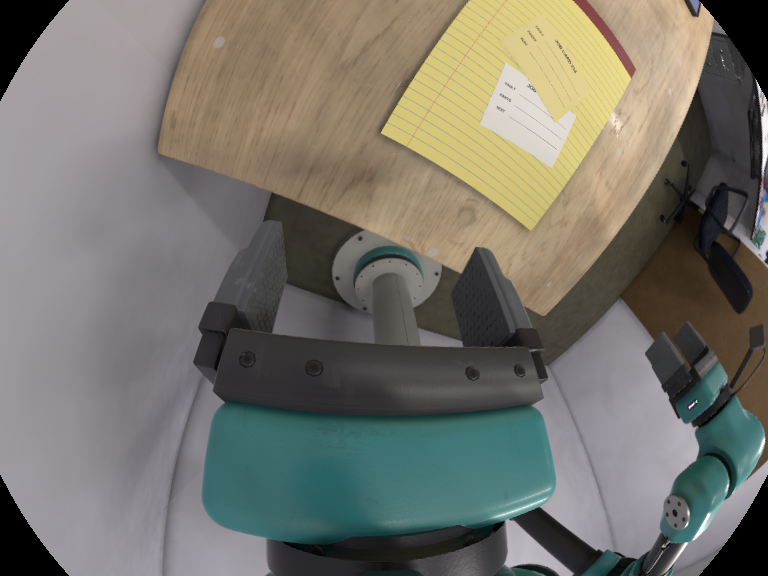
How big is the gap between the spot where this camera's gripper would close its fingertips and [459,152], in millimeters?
164

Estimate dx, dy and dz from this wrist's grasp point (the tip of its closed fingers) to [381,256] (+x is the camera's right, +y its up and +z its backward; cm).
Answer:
(-0.7, 12.2, -96.9)

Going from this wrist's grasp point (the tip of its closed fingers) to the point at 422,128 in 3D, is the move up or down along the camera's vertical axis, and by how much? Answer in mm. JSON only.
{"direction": "up", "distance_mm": 132}

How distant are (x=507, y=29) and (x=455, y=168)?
6.41 inches

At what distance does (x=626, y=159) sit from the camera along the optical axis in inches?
8.35

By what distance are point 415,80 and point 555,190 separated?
20.0cm

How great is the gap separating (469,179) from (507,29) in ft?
0.56

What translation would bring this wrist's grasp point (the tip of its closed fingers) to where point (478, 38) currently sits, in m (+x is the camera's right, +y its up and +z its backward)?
(0.089, 0.211, -0.011)

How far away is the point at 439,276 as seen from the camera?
1.28m

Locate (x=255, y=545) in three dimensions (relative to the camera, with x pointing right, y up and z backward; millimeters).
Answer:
(-370, -742, -403)

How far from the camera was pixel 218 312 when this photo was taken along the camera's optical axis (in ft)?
0.23

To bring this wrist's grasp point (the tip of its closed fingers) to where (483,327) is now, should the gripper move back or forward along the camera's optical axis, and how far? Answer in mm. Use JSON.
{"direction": "back", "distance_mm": 20}

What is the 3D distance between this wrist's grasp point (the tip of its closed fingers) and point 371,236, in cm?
100.6

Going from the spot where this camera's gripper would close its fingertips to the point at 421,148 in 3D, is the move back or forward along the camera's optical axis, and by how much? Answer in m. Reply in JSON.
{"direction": "forward", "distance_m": 0.083}

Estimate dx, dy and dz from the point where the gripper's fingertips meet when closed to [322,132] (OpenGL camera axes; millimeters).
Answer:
(-54, 130, -73)

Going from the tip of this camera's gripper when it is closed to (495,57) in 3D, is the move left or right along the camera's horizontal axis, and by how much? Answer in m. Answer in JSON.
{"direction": "right", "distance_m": 0.106}

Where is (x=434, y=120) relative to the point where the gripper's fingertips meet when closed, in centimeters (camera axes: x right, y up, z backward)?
(4.9, 13.9, -6.6)

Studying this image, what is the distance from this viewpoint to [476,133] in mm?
205

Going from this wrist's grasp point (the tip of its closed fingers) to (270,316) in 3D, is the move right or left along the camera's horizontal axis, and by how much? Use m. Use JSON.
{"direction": "left", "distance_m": 0.047}

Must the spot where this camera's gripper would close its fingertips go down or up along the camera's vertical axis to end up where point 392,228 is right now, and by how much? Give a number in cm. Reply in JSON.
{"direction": "up", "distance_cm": 5.1}
